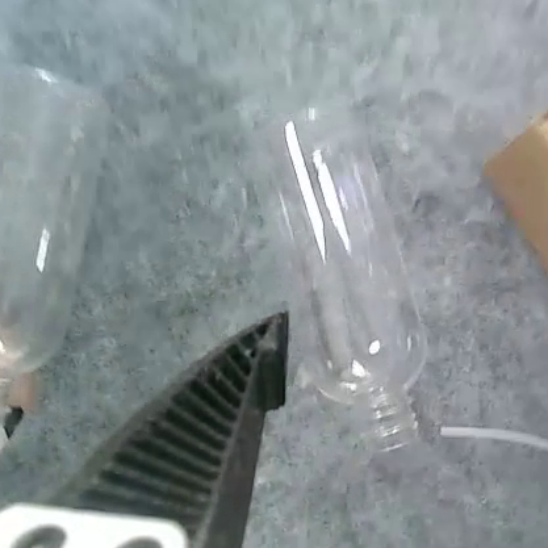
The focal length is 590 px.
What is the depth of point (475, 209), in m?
0.25
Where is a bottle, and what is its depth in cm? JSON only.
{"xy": [358, 330], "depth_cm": 22.8}
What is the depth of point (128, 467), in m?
0.09
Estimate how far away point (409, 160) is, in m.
0.25
